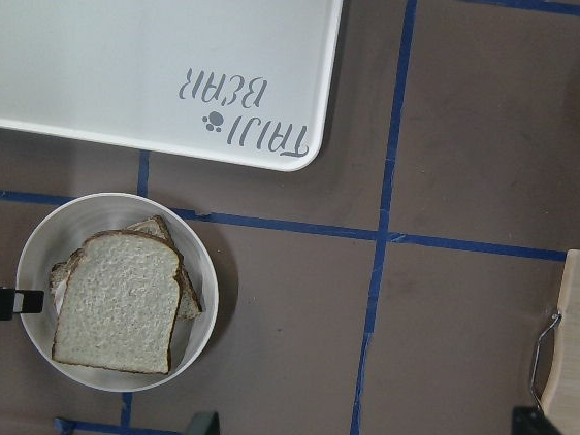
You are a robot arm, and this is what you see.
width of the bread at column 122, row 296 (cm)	10
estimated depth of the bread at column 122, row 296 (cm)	45
